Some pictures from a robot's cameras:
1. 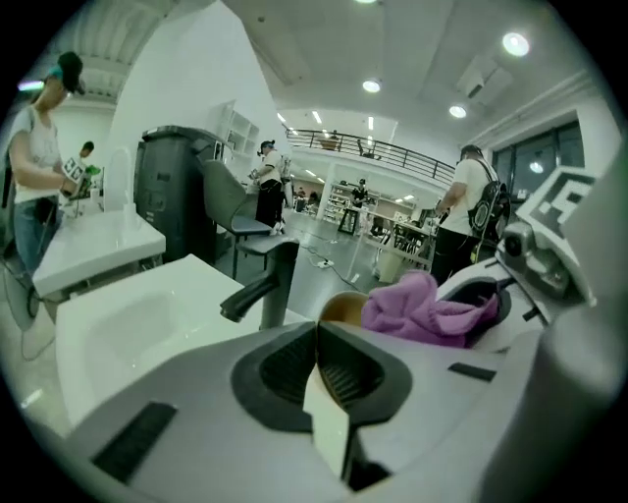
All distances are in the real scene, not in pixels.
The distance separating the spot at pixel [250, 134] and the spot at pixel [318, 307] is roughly 9 feet.
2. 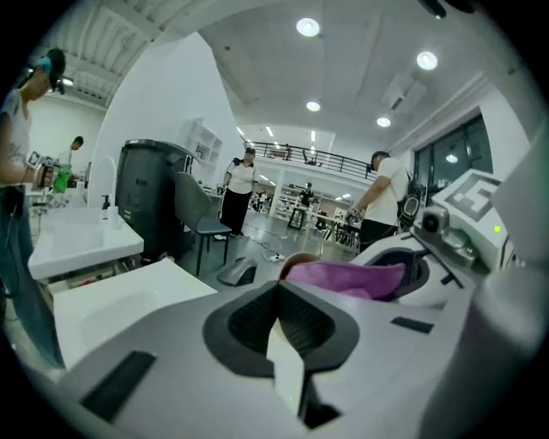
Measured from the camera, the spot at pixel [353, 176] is 14 feet away.
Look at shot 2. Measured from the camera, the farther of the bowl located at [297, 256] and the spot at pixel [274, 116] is the spot at pixel [274, 116].
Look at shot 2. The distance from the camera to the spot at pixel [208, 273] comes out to 3 feet.
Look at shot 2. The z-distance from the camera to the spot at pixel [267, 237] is 8 feet.
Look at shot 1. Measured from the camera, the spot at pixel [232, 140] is 6 feet away.
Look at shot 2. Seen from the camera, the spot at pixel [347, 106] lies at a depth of 11 feet.
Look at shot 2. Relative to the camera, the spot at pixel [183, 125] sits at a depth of 5 feet.
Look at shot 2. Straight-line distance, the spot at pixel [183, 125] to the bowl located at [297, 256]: 9 feet.
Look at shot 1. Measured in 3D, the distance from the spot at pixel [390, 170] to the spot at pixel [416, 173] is 3 feet.
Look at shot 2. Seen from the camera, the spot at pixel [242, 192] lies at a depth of 6 feet.
